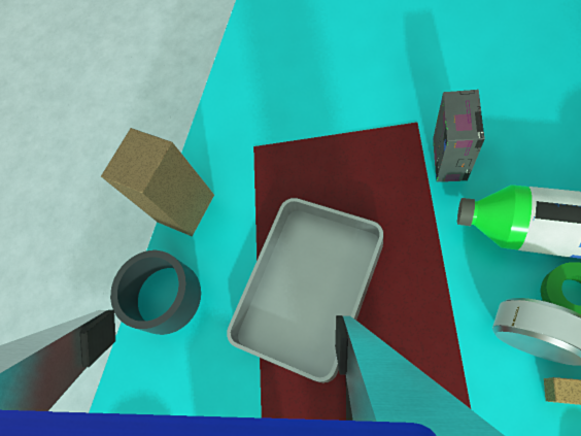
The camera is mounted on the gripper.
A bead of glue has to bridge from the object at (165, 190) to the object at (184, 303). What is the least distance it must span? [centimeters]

3.7

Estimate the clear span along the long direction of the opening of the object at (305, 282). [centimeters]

17.8

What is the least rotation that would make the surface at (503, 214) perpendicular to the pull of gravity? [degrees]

40

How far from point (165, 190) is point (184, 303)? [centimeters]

13.1

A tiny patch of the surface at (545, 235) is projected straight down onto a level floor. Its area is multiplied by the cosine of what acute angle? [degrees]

49

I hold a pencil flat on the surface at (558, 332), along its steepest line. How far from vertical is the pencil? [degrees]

89

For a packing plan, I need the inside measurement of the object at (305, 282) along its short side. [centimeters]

11.9

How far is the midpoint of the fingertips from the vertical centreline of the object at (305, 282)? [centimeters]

10.0

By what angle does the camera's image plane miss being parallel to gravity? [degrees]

65

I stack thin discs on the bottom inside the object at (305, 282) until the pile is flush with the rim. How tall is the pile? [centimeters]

2.8

